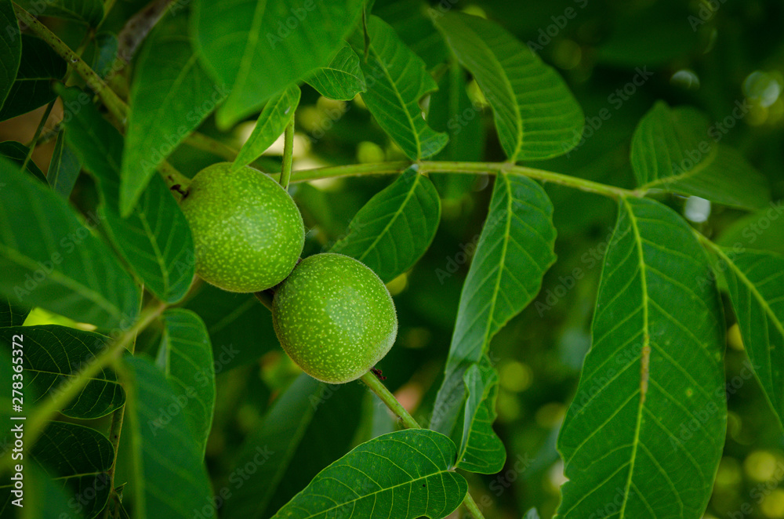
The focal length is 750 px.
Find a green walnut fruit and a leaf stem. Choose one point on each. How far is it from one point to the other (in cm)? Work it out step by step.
Green walnut fruit: at (335, 317), depth ≈ 23.8 cm
Leaf stem: at (467, 170), depth ≈ 29.3 cm
Offset in the image plane ≈ 7.1 cm
Depth offset = 29.3 - 23.8 = 5.5 cm
Total distance = √(offset in the image plane² + depth offset²) = √(7.1² + 5.5²) = 9.0 cm
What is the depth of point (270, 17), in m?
0.167
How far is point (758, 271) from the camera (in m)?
0.277
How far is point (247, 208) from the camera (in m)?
0.231
